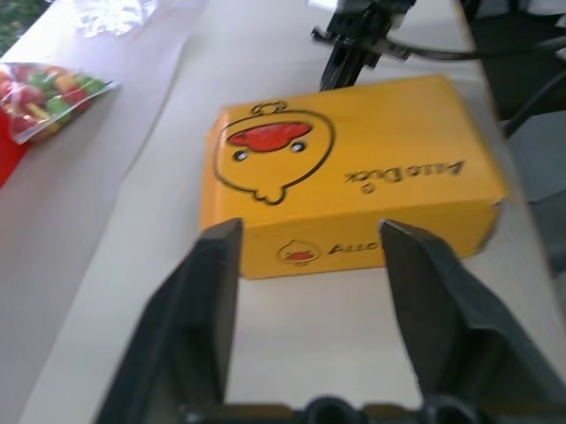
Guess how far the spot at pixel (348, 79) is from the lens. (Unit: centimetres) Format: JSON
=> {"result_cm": 31.9}
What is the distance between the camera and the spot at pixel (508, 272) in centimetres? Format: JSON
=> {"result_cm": 23.8}
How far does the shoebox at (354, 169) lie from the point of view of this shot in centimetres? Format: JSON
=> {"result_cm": 23.1}
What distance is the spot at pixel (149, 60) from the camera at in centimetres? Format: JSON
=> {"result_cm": 48.2}
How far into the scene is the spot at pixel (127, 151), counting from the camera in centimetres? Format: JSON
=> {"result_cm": 38.5}
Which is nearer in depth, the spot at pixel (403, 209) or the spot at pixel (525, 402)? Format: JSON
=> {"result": "spot at pixel (525, 402)"}
